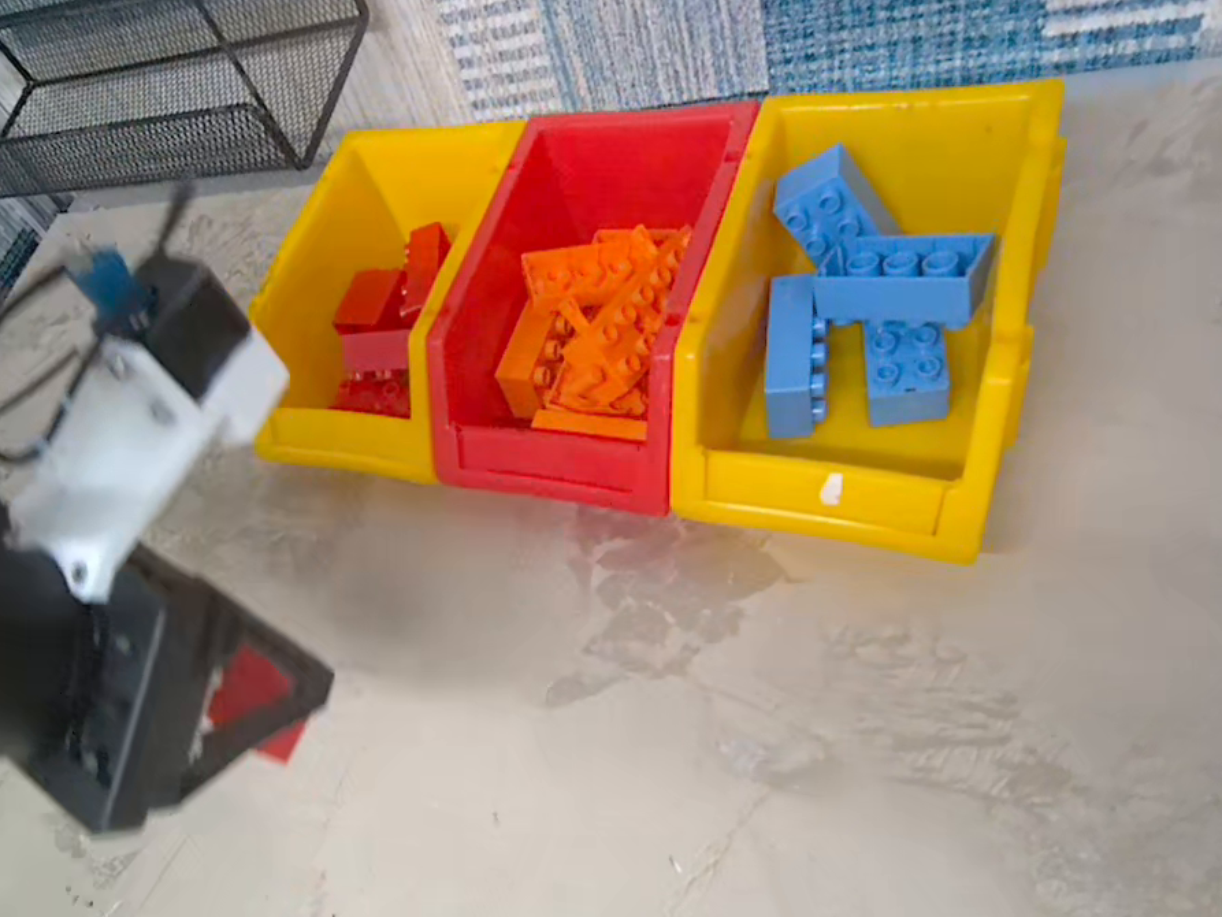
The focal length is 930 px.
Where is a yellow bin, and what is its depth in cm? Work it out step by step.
Position in the image: (961, 156)
Edge pixels: (821, 535), (899, 93)
Apparent size = √((899 − 821)² + (535 − 93)²) = 449 px
Physical size ≈ 18.3 cm
Depth = focal length × physical size / apparent size = 930 × 18.3 / 449 = 37.9 cm
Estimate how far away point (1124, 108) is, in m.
0.442
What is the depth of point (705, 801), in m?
0.366
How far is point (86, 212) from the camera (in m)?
0.783
